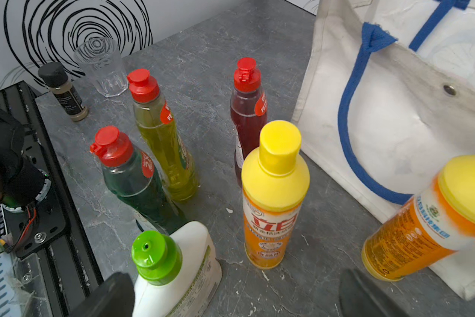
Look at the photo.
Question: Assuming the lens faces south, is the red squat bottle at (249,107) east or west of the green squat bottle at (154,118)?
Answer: West.

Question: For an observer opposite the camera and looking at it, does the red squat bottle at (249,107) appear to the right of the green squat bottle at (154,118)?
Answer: No.

